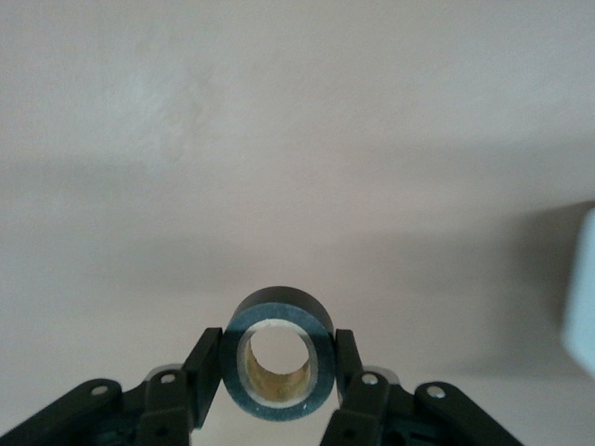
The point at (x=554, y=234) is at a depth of twelve inches.
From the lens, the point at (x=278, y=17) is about eleven inches away.
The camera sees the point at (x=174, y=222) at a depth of thirteen inches.
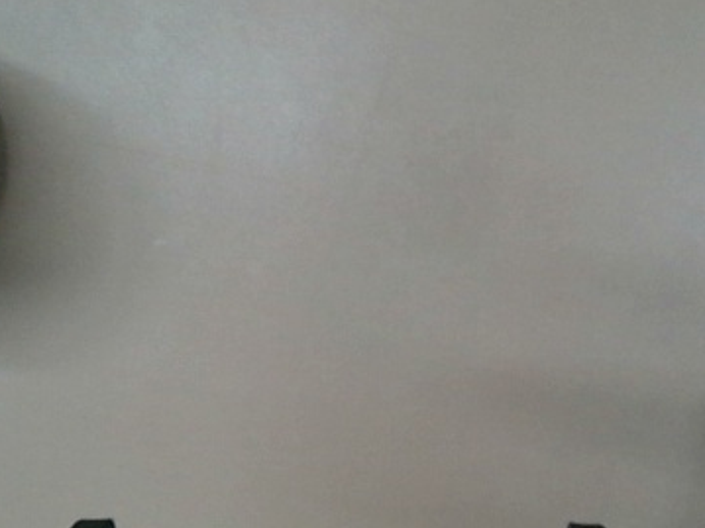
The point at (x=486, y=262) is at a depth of twenty-three inches.
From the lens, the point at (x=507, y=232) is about twenty-three inches away.
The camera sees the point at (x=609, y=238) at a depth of twenty-three inches.
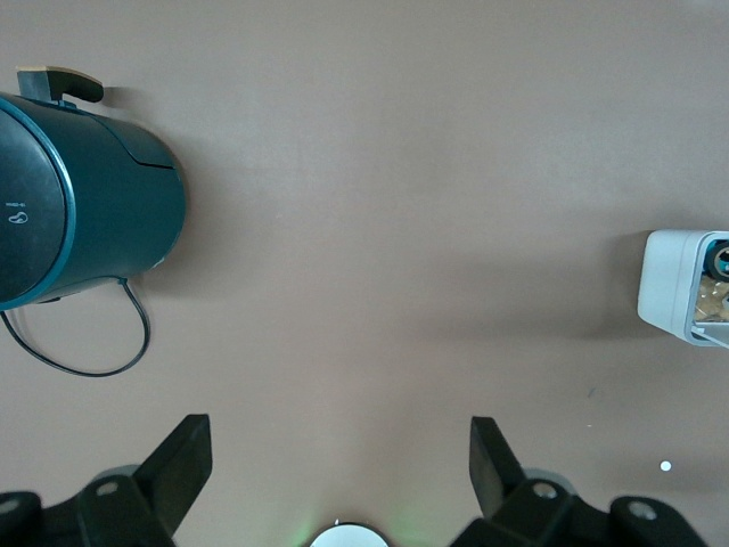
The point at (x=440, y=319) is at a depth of twenty-seven inches.
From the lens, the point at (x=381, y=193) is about twenty-six inches away.
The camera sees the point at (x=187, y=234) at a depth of twenty-six inches.
